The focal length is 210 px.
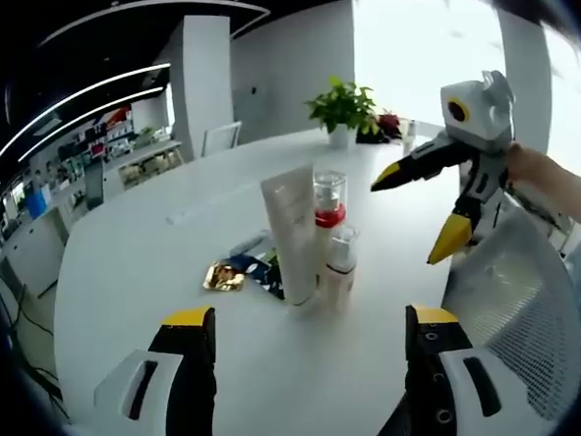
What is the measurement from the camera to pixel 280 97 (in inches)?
99.98

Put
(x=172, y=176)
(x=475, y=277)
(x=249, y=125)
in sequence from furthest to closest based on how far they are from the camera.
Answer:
(x=249, y=125), (x=172, y=176), (x=475, y=277)

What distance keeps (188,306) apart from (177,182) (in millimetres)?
633

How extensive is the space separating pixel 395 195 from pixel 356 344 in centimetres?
43.2

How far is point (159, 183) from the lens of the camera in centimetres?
77.3

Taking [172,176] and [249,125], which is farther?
[249,125]

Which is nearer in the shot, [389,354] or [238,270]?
[389,354]

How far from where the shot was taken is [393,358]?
0.178 m

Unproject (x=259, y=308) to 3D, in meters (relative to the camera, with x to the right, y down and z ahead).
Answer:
(-0.044, 0.124, 0.264)

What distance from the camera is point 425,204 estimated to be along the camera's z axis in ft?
1.526

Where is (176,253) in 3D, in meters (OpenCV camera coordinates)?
(-0.233, 0.072, 0.374)

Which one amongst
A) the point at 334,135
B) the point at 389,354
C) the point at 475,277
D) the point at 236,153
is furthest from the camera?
the point at 236,153

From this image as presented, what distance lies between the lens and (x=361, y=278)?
11.60 inches

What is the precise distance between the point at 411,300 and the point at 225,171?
0.754 m

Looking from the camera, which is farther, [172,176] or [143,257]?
[172,176]

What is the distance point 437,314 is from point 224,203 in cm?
53.6

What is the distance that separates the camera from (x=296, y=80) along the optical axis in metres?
2.293

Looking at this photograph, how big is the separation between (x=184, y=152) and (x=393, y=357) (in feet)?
9.940

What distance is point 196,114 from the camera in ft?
7.169

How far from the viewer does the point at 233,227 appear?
1.449 ft

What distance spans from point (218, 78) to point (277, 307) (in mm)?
2858

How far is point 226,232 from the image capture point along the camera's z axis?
1.402 ft

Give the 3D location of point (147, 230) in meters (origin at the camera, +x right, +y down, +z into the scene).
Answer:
(-0.379, 0.031, 0.457)
